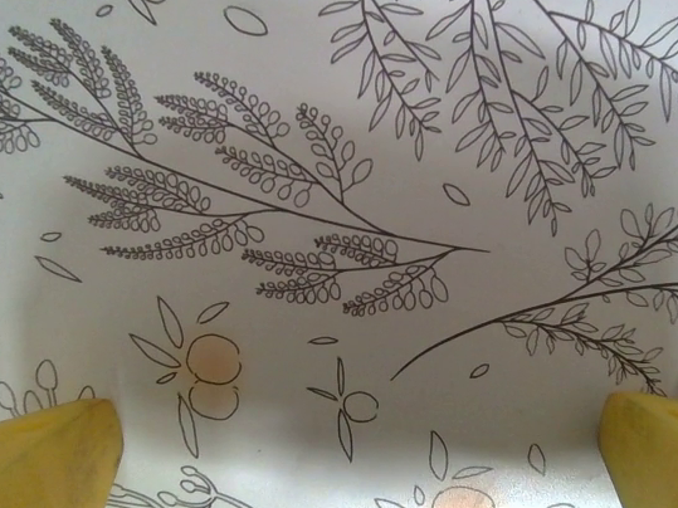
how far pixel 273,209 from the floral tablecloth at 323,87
2.3 cm
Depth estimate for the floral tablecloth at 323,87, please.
8.5 cm
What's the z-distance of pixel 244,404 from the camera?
9.6 cm
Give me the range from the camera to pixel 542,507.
9.8 cm
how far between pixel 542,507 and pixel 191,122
10.1 cm
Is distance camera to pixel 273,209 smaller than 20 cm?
yes
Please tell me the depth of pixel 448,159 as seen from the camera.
8.6 cm
